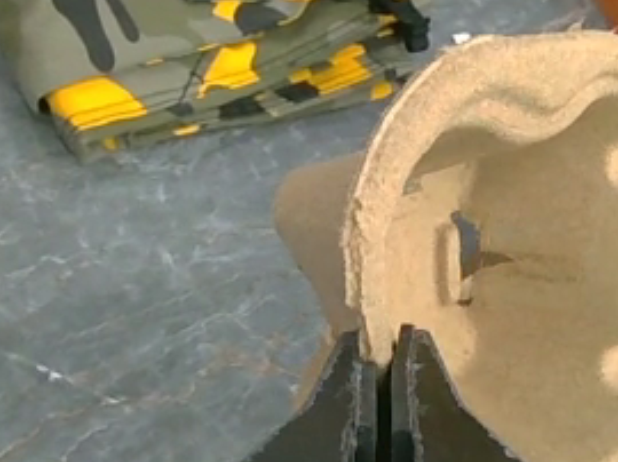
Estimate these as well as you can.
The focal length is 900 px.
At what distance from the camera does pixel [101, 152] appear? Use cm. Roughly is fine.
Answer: 52 cm
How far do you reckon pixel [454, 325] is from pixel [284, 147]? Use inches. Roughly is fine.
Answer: 15 in
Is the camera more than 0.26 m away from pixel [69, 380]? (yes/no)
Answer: yes
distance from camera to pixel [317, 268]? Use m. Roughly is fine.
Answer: 0.15 m
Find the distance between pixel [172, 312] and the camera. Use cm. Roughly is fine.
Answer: 50 cm
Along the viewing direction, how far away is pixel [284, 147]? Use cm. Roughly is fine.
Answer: 58 cm
